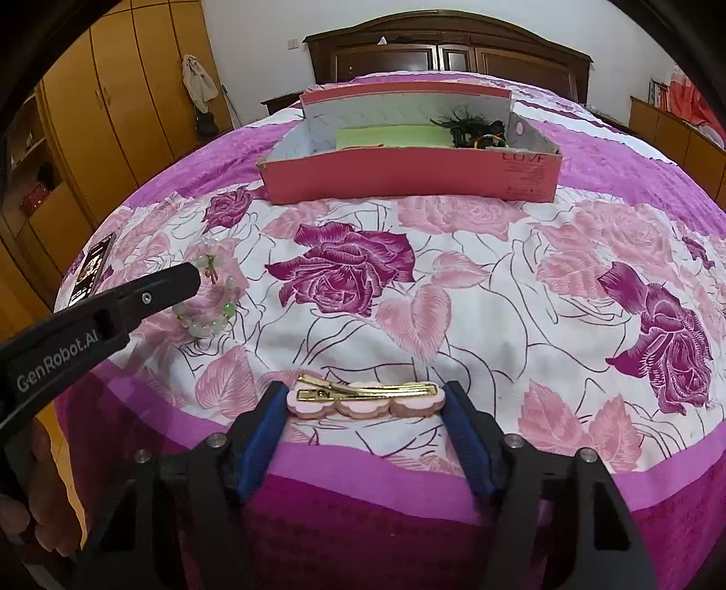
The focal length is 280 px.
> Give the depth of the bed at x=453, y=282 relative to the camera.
Its depth is about 14.2 centimetres.
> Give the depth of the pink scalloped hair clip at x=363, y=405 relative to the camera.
Its depth is about 9.8 centimetres.
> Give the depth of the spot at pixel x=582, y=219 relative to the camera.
Its depth is about 16.9 centimetres.
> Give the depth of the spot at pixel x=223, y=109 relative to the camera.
Its depth is about 166.1 centimetres.
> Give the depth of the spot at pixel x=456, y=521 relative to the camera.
Its depth is about 6.4 centimetres.
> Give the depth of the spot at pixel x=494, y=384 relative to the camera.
Its depth is about 10.0 centimetres.
